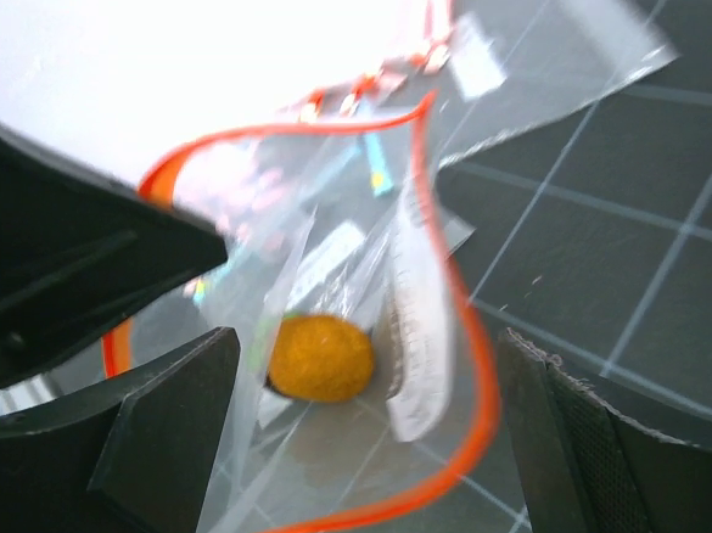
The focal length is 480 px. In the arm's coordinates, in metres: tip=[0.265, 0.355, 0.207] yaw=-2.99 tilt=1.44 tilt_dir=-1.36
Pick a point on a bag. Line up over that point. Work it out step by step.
Bag: at (324, 206)
Where the gripper would land: (500, 462)
Error right in the image ≈ -0.134 m
Error up in the image ≈ 0.247 m
Image right, in the arm's axes = (cos(yaw), sin(yaw)) = (cos(-2.99), sin(-2.99)) = (-0.989, -0.151)
Image up, in the arm's axes = (-sin(yaw), cos(yaw)) = (0.151, -0.989)
Move = error right × image right + error up × image up = -0.134 × (-0.989, -0.151) + 0.247 × (0.151, -0.989) = (0.170, -0.224) m
Target = tip + move = (0.265, 0.355) + (0.170, -0.224) = (0.435, 0.131) m
Length of the move = √(0.170² + (-0.224)²) = 0.281 m
Lined up already (within 0.02 m)? 0.281 ≥ 0.02, so no
